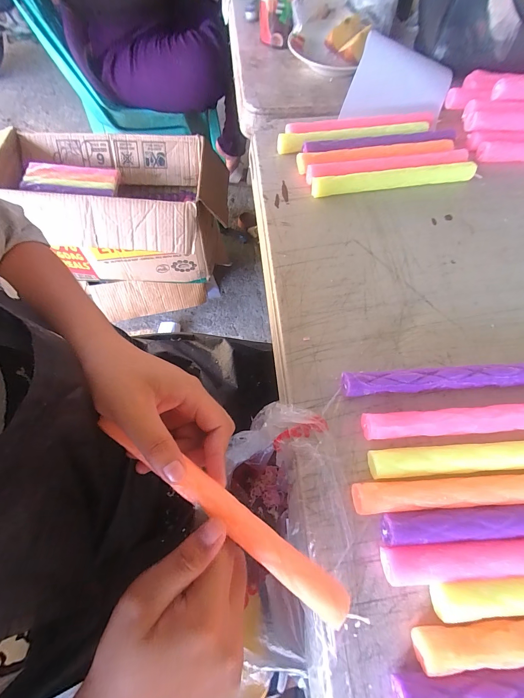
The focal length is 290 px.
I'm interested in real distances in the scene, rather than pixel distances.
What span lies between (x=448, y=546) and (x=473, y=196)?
1.244ft

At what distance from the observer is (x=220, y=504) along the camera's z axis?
0.191 meters

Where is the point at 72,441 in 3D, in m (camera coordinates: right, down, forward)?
(-0.119, 0.058, 0.185)

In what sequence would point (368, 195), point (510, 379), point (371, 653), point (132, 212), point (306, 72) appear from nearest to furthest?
point (371, 653)
point (510, 379)
point (368, 195)
point (306, 72)
point (132, 212)

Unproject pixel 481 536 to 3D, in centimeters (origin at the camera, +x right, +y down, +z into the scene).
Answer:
(15.3, 13.1, 20.5)

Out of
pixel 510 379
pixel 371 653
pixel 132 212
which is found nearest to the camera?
pixel 371 653

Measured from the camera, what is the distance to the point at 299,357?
28.2 cm

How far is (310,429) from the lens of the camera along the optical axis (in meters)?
0.253

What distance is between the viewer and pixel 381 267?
319mm

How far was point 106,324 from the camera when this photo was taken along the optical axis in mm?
238

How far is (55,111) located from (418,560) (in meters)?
2.210

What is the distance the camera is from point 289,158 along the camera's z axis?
387 mm

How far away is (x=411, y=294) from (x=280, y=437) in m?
0.200

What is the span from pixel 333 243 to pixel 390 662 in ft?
1.165

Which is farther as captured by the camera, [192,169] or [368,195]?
[192,169]

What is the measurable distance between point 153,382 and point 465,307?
304mm

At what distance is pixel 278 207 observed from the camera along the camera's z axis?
1.171 feet

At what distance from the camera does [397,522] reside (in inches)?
8.21

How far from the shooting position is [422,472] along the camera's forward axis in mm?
224

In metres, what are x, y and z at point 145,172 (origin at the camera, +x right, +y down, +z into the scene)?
(-0.298, -0.451, 0.751)

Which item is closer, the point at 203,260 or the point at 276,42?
the point at 276,42

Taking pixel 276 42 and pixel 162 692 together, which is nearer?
pixel 162 692

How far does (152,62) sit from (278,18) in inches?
17.72
